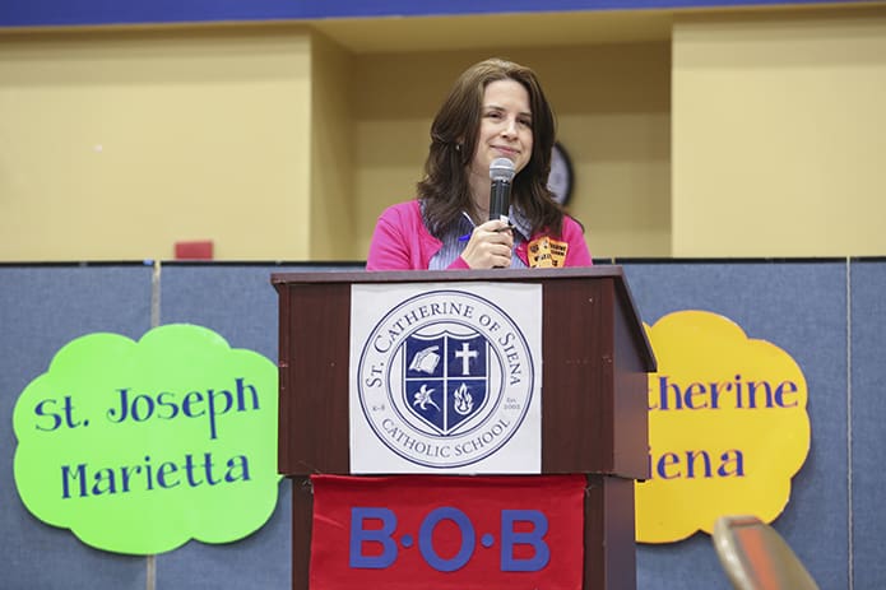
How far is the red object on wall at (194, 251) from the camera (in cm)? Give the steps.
Opposite edges: (174, 249), (214, 249)
True size: about 19.1 cm
Apparent size = 214 - 174 = 40 px
Focal length: about 2530 px
Depth = focal length * true size / apparent size = 2530 * 19.1 / 40 = 1208.1 cm
